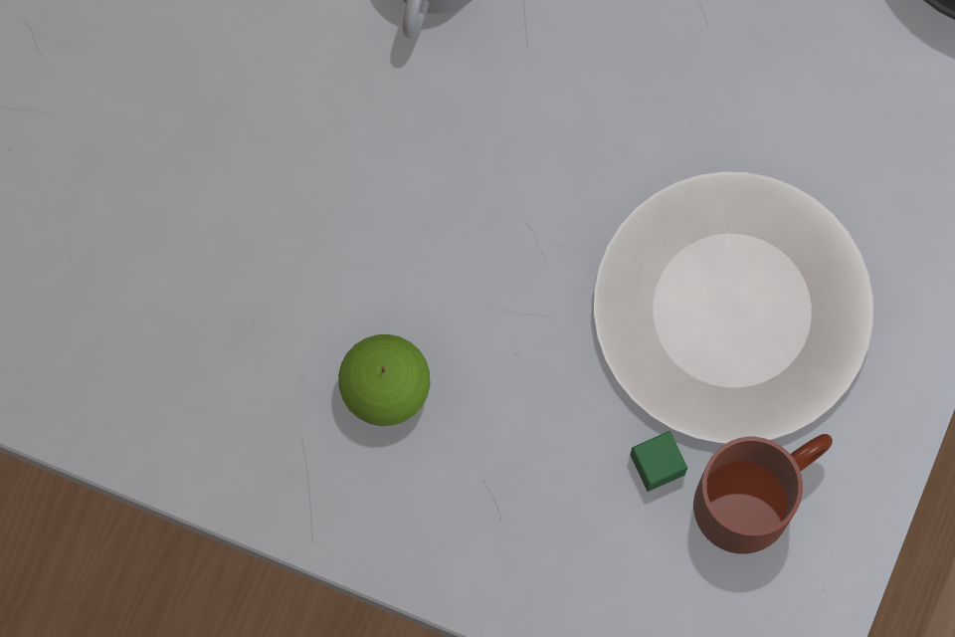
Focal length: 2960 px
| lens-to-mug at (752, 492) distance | 2.1 m |
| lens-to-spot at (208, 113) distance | 2.1 m |
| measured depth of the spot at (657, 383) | 2.1 m |
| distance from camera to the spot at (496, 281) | 2.1 m |
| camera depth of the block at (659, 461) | 2.1 m |
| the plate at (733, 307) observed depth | 2.1 m |
